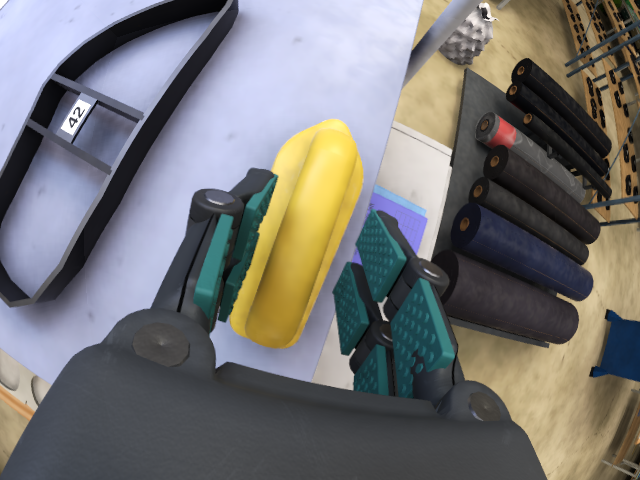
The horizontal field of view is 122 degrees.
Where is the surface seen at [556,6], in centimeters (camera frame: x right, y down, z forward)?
(372.3, -367.6, 261.4)

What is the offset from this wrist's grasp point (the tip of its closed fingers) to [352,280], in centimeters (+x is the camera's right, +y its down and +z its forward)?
(2.0, 1.2, 0.6)

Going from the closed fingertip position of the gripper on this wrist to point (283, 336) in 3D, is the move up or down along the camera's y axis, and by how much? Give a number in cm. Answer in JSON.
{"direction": "down", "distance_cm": 4.1}

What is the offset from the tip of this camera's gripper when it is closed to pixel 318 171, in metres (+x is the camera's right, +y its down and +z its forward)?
(0.005, -0.041, 0.018)

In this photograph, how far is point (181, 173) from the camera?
21.2 centimetres

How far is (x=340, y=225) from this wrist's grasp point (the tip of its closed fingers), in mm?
72

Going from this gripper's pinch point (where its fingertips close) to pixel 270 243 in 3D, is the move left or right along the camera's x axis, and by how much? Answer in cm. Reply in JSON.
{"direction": "left", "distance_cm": 2.5}

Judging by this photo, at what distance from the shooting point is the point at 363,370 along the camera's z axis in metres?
0.099

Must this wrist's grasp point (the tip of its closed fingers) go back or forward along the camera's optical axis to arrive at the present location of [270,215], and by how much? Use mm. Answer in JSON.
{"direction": "forward", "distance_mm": 59}

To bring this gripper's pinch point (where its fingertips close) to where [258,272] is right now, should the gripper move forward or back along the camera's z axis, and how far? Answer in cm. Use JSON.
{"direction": "forward", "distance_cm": 5.6}

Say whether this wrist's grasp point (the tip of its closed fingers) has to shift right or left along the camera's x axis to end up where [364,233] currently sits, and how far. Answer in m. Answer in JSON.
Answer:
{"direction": "right", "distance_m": 0.026}

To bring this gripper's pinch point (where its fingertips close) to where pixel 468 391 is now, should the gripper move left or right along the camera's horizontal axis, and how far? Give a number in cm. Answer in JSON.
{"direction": "right", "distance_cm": 3.4}

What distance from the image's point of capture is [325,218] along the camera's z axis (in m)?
0.146

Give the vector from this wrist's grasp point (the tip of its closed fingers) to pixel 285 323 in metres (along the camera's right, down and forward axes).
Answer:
(-0.011, 0.034, 0.011)

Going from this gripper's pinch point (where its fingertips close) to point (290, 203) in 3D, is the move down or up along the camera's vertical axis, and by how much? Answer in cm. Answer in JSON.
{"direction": "up", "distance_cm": 2.5}

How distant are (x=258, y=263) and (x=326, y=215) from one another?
0.063 meters

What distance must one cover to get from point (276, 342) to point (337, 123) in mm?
149

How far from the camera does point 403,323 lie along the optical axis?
8.4 centimetres

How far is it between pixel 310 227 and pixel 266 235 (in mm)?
52

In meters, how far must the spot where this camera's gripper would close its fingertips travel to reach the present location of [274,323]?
0.038
